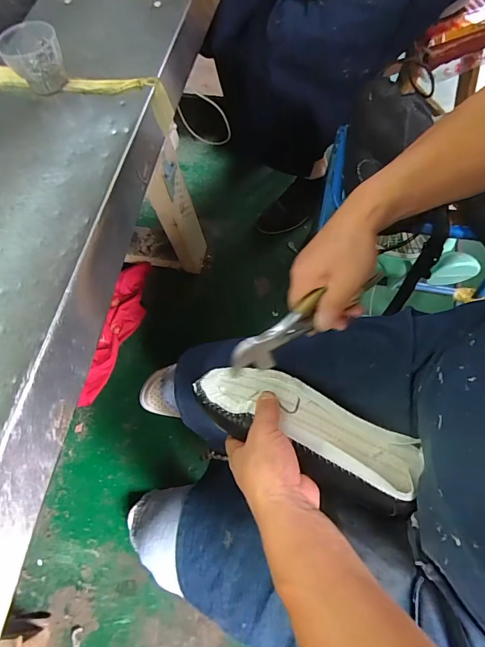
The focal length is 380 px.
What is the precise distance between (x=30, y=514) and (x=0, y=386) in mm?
104

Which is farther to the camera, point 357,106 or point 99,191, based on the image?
point 357,106

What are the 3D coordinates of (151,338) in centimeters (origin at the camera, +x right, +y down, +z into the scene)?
(-26.1, 4.2, 108.6)

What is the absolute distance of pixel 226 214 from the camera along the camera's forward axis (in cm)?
119.5

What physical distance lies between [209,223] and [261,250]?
7.67 inches

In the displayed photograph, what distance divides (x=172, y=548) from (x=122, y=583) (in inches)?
23.18

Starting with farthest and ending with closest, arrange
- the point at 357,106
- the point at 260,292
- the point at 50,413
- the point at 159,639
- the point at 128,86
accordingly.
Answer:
the point at 260,292
the point at 159,639
the point at 357,106
the point at 128,86
the point at 50,413

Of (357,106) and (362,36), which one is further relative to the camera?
(362,36)

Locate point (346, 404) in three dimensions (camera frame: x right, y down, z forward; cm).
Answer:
(11.1, 8.6, 40.1)

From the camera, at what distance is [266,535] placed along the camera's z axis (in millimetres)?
299

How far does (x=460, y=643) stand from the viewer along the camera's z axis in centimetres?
30.3

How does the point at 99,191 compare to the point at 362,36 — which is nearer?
the point at 99,191

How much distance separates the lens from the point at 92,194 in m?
0.376

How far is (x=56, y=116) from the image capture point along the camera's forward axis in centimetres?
43.1

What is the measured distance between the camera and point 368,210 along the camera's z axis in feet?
1.131

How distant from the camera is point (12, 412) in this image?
30.4 cm

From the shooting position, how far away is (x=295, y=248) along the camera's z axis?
3.647 ft

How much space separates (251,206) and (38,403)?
1002 mm

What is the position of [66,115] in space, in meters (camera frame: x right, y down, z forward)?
(-0.201, -0.238, 0.426)

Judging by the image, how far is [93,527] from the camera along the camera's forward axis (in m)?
0.925

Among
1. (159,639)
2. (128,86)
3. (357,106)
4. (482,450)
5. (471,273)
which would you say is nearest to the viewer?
(482,450)

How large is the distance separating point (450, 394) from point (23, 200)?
44.2cm

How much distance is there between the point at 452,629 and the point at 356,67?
3.032 feet
